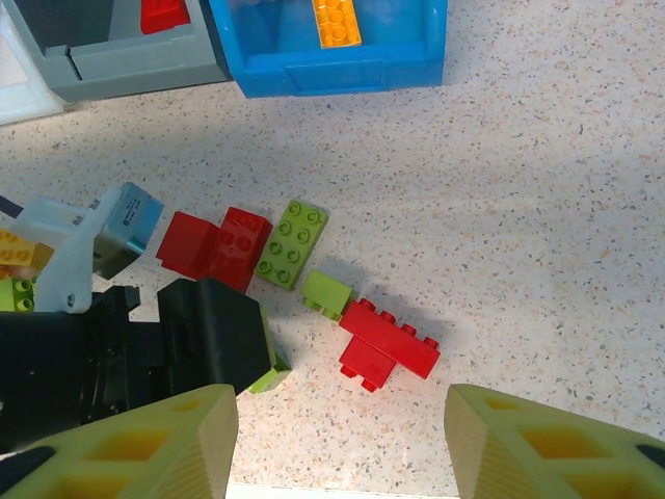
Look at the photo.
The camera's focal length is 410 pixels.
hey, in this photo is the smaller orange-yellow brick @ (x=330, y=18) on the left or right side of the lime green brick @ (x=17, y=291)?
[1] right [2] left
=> 1
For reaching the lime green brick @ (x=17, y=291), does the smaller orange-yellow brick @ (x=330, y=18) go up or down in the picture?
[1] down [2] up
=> 1
